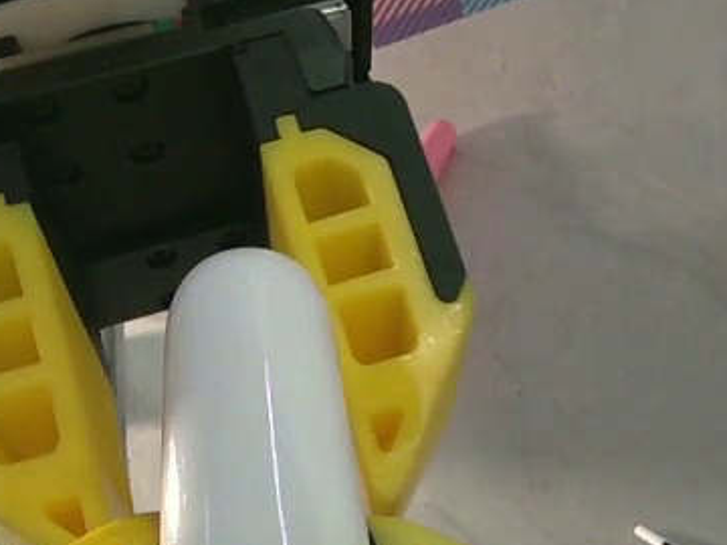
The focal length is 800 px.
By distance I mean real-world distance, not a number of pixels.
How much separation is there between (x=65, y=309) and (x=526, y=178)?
46.9 cm

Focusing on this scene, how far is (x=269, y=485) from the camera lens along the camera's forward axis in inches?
2.84

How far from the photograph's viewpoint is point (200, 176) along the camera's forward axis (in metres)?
0.149

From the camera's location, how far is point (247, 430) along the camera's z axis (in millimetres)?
75

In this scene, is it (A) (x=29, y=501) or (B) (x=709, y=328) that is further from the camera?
(B) (x=709, y=328)

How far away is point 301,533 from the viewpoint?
70 mm

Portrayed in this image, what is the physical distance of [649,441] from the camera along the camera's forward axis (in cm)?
41.4

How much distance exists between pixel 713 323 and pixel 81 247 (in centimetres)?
38.6

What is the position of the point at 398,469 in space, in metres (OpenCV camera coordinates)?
(0.004, 0.026, 0.105)

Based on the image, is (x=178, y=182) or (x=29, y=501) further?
(x=178, y=182)

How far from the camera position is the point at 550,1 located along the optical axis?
2.253 ft

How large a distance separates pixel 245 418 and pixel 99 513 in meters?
0.041

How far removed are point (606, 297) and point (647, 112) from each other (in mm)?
165

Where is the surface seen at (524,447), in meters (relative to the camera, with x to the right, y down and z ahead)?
(0.081, 0.090, 0.425)

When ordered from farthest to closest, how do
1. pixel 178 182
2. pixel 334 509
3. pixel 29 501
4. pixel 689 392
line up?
pixel 689 392, pixel 178 182, pixel 29 501, pixel 334 509

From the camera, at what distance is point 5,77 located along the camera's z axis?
130mm

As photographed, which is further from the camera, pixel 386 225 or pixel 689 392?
pixel 689 392

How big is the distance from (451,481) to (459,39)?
401 millimetres

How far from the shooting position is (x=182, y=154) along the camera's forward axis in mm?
145

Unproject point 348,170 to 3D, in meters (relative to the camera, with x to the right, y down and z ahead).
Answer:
(-0.003, -0.016, 0.128)

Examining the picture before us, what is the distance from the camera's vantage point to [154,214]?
151 millimetres

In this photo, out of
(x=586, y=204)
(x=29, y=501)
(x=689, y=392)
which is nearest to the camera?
(x=29, y=501)
